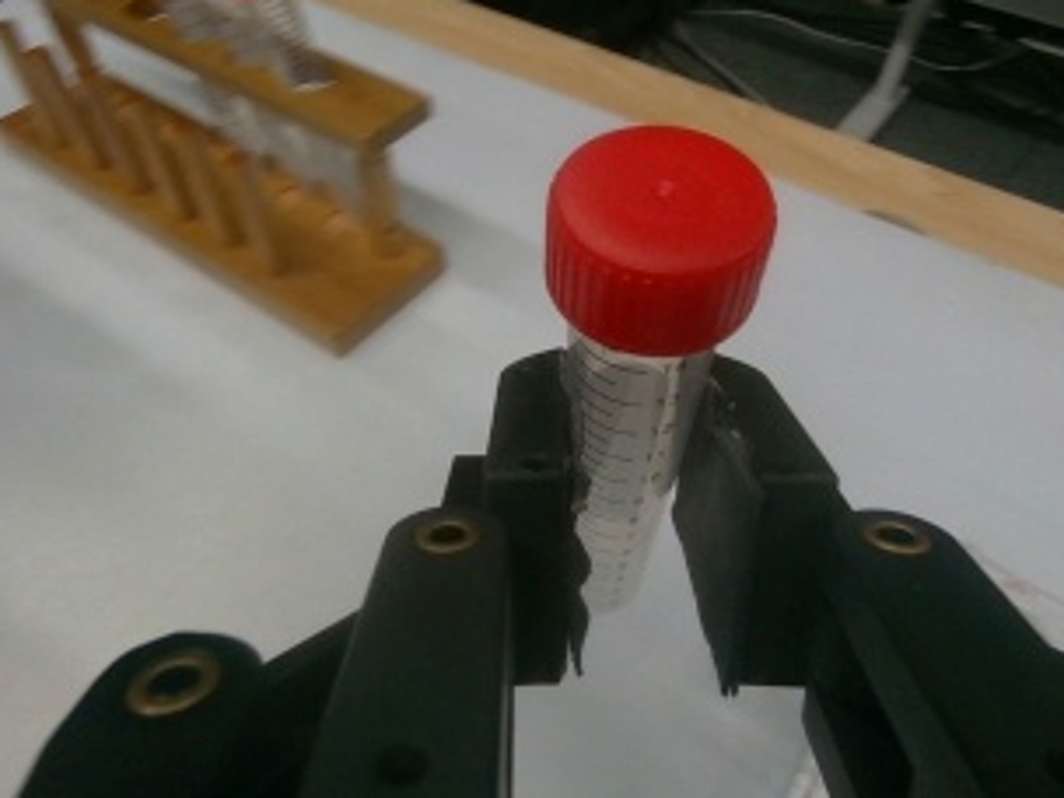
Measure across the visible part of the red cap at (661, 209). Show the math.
Real span: about 1.9 cm
Opposite edges: (661, 127), (661, 355)
Span in the image = 355 - 127 = 228 px
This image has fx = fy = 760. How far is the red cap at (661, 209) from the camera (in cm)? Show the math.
Distance = focal length * real span / span in the image = 760 * 1.9 / 228 = 6.3 cm
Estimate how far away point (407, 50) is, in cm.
47.1
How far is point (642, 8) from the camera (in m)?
1.64
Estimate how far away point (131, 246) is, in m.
0.35
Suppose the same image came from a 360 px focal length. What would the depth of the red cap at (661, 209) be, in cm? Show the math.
Distance = focal length * real span / span in the image = 360 * 1.9 / 228 = 3.0 cm
